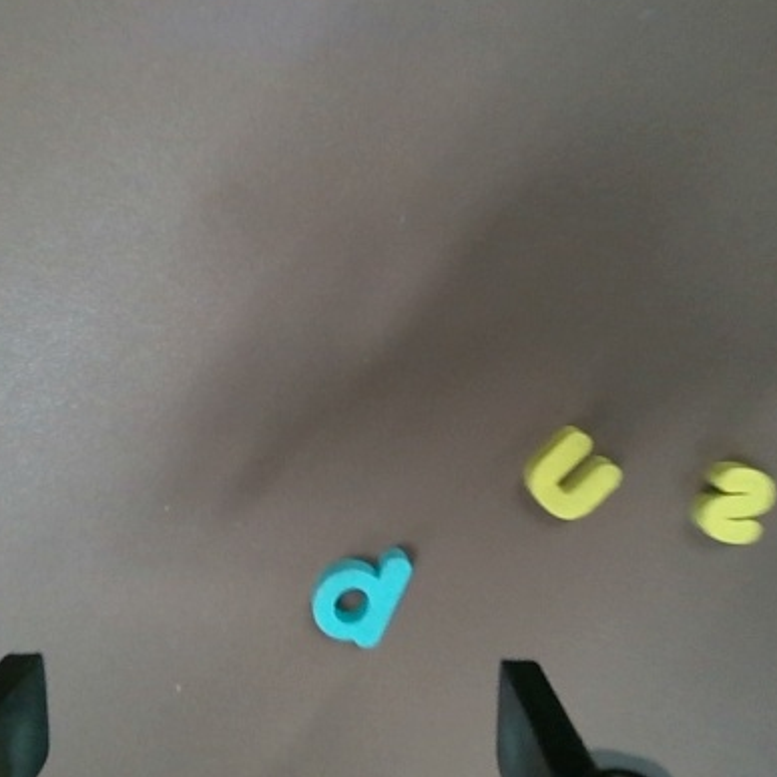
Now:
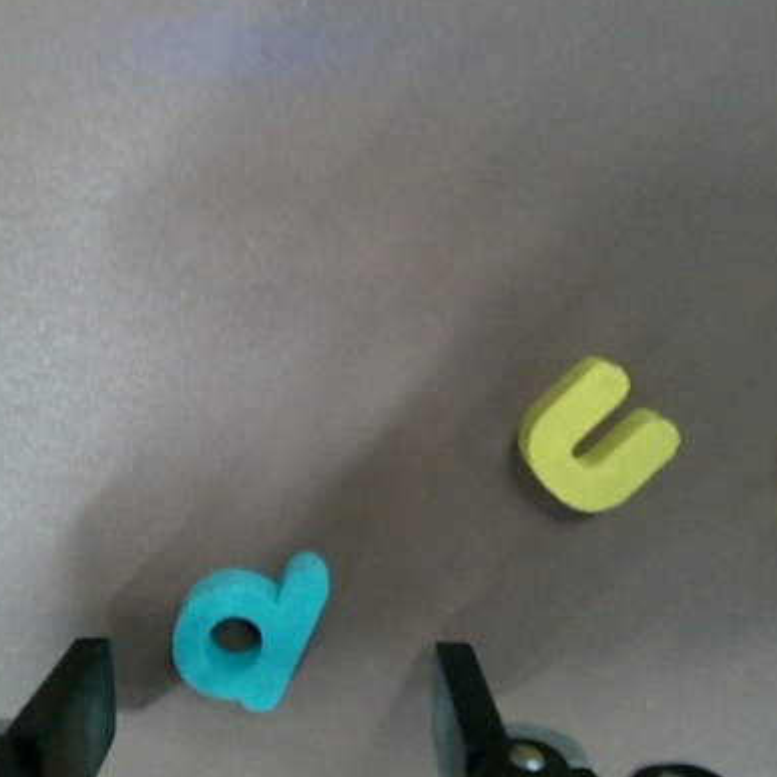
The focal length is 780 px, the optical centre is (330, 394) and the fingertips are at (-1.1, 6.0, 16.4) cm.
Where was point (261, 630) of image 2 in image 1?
[369, 596]
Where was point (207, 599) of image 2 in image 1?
[335, 577]
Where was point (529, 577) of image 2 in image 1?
[532, 560]
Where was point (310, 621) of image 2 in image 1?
[398, 591]
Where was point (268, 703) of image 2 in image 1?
[371, 642]
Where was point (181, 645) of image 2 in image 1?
[318, 605]
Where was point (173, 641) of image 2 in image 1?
[313, 603]
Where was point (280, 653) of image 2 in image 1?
[380, 610]
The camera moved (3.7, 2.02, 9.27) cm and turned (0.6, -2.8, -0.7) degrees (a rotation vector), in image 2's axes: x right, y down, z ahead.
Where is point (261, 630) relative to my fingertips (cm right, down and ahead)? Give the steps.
In image 1: (369, 596)
Lens distortion: small
Without the rotation = (369, 596) rotated by (-0.6, 2.8, 0.7) degrees = (405, 606)
Shift in x = 405 - 261 = 144 px
Pixels from centre = 405 - 330 = 75 px
Depth = (focal length * move right - pixels from centre * move ahead) / shift = (780 * 3.7 - 75 * 9.27) / 144 = (2886 - 695.25) / 144 = 2190.75 / 144 = 15.2 cm
Right of the camera = (x - centre x) * depth / focal length = (261 - 330) * 15.2 / 780 = -1.3 cm
Down from the camera = (y - centre y) * depth / focal length = (630 - 394) * 15.2 / 780 = 4.6 cm
From the fingertips = (right, down, depth) - fingertips = (-1.3, 4.6, 15.2) - (-1.1, 6.0, 16.4) = (-0.2, -1.4, -1.2) cm
Between the fingers? maybe
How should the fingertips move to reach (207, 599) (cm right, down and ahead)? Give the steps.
In image 1: (335, 577)
Lens distortion: small
Without the rotation = (335, 577) rotated by (-0.6, 2.8, 0.7) degrees = (371, 586)
Shift in x = 371 - 207 = 164 px
Pixels from centre = 371 - 330 = 41 px
Depth = (focal length * move right - pixels from centre * move ahead) / shift = (780 * 3.7 - 41 * 9.27) / 164 = (2886 - 380.07) / 164 = 2505.93 / 164 = 15.3 cm
Right of the camera = (x - centre x) * depth / focal length = (207 - 330) * 15.3 / 780 = -2.4 cm
Down from the camera = (y - centre y) * depth / focal length = (599 - 394) * 15.3 / 780 = 4.0 cm
From the fingertips = (right, down, depth) - fingertips = (-2.4, 4.0, 15.3) - (-1.1, 6.0, 16.4) = (-1.3, -2.0, -1.1) cm
Between the fingers? no
